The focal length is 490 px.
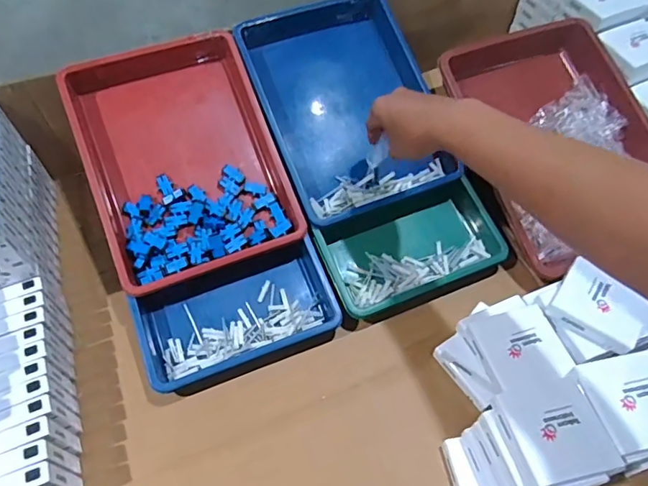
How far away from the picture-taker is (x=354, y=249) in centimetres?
65.7

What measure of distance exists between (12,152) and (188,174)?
0.217m

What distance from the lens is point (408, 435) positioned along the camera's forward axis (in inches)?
22.30

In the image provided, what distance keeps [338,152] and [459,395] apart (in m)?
0.355

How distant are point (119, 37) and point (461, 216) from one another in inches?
86.52

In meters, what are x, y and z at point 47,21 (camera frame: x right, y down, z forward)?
(-1.346, -1.081, 2.327)

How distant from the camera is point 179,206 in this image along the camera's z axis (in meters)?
0.628

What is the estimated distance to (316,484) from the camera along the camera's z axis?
560 mm

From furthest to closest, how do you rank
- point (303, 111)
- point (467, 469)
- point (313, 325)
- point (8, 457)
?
1. point (303, 111)
2. point (313, 325)
3. point (467, 469)
4. point (8, 457)

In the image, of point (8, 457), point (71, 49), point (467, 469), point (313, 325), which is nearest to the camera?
point (8, 457)

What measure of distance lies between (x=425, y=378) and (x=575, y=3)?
23.75 inches

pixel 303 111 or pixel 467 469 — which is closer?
pixel 467 469

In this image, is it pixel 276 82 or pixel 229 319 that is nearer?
pixel 229 319

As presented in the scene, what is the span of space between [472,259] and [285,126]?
32.0cm

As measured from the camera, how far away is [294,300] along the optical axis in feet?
2.043

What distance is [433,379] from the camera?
58.6 cm

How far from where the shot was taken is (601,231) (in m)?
0.354

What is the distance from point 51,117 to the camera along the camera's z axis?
26.26 inches

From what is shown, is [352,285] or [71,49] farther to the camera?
[71,49]

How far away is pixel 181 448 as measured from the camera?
546 mm

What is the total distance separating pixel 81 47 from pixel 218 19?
2.216ft

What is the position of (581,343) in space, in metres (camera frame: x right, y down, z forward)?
(0.274, 0.107, 0.525)

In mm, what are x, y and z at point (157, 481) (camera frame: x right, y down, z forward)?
(-181, 260, 524)
